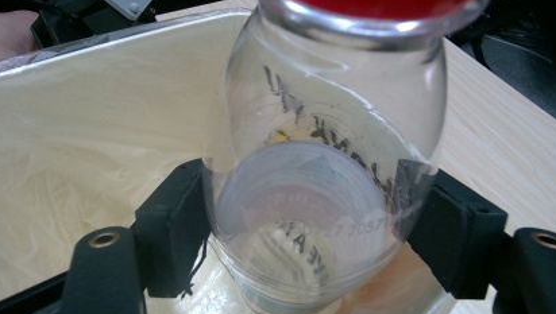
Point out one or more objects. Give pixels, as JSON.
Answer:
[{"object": "clear glass bottle", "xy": [329, 163]}]

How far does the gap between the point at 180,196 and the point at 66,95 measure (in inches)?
4.03

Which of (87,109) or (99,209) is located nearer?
(87,109)

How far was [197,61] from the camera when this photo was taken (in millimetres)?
163

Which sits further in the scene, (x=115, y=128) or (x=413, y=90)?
(x=413, y=90)

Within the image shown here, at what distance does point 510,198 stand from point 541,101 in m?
1.500

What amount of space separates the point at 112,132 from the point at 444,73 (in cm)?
38.5

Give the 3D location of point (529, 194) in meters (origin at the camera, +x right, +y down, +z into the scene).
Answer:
(0.249, 0.037, 0.288)

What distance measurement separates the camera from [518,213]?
0.275m

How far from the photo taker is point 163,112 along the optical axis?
17.6 cm

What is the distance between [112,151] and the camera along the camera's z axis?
172 millimetres

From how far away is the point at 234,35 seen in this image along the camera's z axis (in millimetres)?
163

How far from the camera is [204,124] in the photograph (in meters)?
0.205

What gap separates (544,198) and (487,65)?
59.38 inches

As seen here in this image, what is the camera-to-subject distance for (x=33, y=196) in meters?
0.144

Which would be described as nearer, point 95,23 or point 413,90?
point 95,23

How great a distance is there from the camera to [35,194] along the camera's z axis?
146mm

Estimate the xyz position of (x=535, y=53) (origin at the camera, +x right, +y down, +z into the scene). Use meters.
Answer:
(1.390, -0.561, 1.577)
